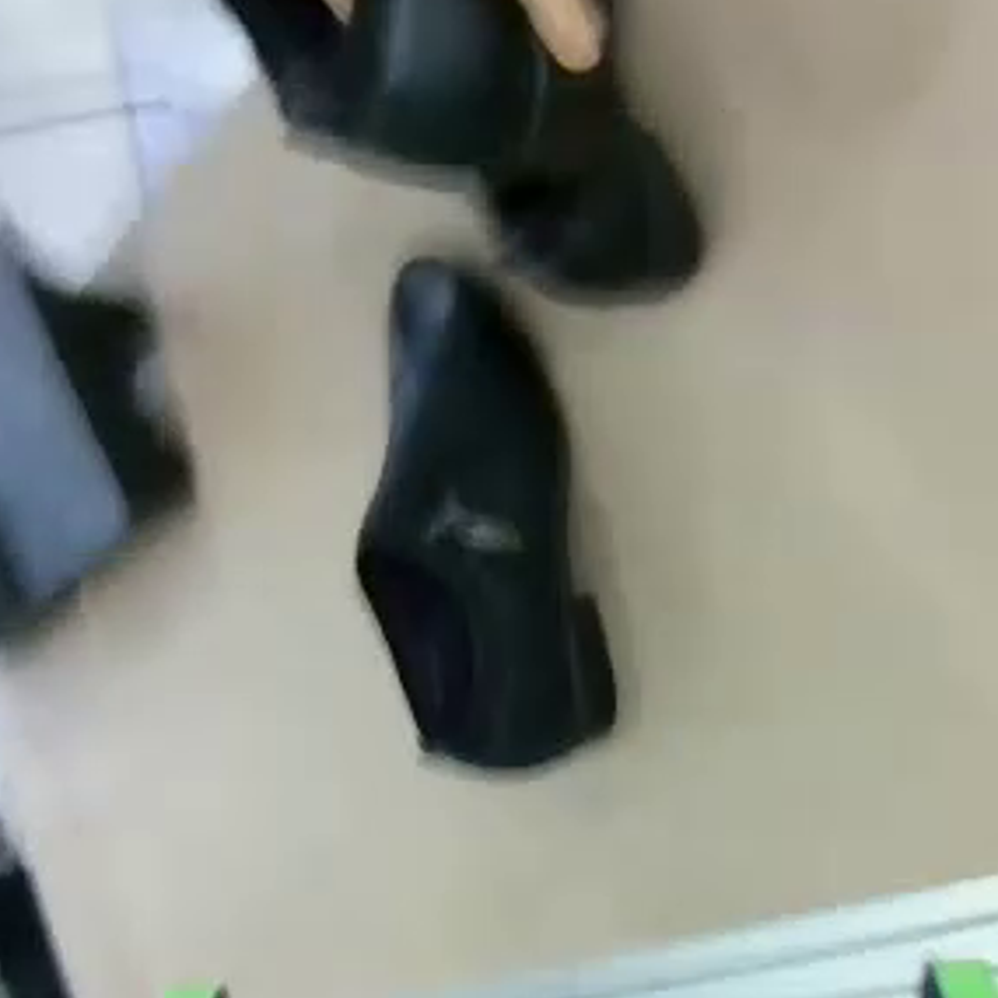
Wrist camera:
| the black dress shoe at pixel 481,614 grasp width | 10 cm. |
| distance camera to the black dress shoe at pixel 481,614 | 59 cm. |
